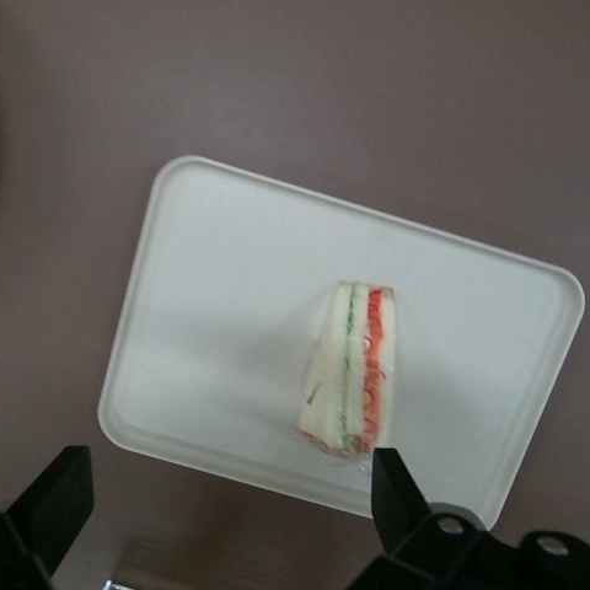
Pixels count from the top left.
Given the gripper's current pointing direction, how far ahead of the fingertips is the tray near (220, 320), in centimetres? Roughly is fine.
26 cm.

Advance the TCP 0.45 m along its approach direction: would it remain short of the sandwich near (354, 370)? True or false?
False.

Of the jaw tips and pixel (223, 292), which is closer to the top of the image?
Pixel (223, 292) is nearer the top of the image than the jaw tips.

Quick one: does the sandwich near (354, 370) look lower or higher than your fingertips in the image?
In the image, the sandwich near (354, 370) appears higher than the fingertips.

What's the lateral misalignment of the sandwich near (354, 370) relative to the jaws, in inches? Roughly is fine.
Estimate: 3 in to the right.

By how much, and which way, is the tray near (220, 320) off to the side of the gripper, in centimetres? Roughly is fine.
My estimate is 3 cm to the left.

